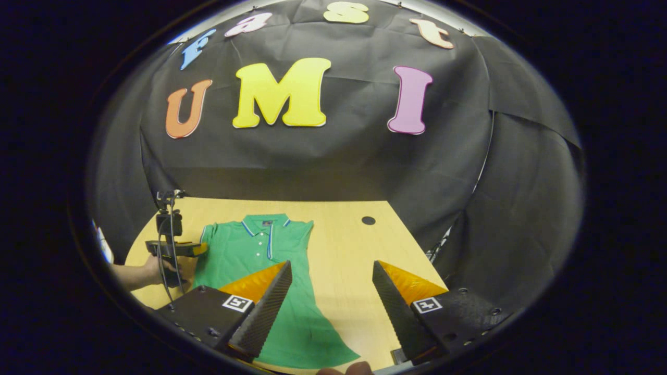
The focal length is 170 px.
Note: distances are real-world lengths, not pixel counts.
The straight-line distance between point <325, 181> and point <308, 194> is ninety-eight millimetres.
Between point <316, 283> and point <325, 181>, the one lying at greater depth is point <325, 181>.
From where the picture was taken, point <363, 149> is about five hundred seventy-two millimetres away.
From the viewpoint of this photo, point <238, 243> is four hundred thirty-two millimetres away.
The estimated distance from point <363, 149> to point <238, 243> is five hundred fifty-one millimetres.
